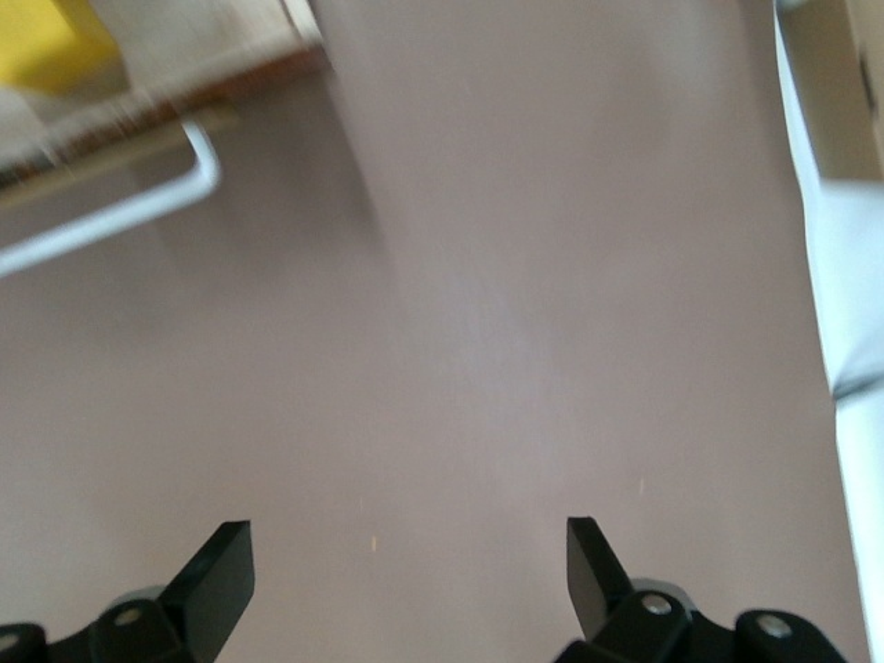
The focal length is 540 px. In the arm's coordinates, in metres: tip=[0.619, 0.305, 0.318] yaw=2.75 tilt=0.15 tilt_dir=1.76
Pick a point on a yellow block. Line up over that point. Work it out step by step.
Yellow block: at (57, 42)
Spot straight below the gripper: (398, 314)
Gap right in the image: about -0.159 m
Gap up in the image: about 0.172 m
Image right, in the arm's axes = (cos(yaw), sin(yaw)) = (cos(2.75), sin(2.75)) = (-0.924, 0.382)
Image up, in the arm's axes = (-sin(yaw), cos(yaw)) = (-0.382, -0.924)
Move = gap right * image right + gap up * image up = -0.159 * (-0.924, 0.382) + 0.172 * (-0.382, -0.924) = (0.081, -0.220) m
Target = tip + move = (0.619, 0.305) + (0.081, -0.220) = (0.700, 0.085) m
Length of the move = sqrt(0.081^2 + (-0.220)^2) = 0.234 m
Lined up before moving (within 0.02 m)? 0.234 >= 0.02, so no
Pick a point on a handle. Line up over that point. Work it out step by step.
Handle: at (200, 180)
Spot straight below the gripper: (398, 314)
Gap right in the image: about -0.155 m
Gap up in the image: about 0.116 m
Image right, in the arm's axes = (cos(yaw), sin(yaw)) = (cos(2.75), sin(2.75)) = (-0.924, 0.382)
Image up, in the arm's axes = (-sin(yaw), cos(yaw)) = (-0.382, -0.924)
Move = gap right * image right + gap up * image up = -0.155 * (-0.924, 0.382) + 0.116 * (-0.382, -0.924) = (0.099, -0.166) m
Target = tip + move = (0.619, 0.305) + (0.099, -0.166) = (0.718, 0.139) m
Length of the move = sqrt(0.099^2 + (-0.166)^2) = 0.193 m
Lined up before moving (within 0.02 m)? 0.193 >= 0.02, so no
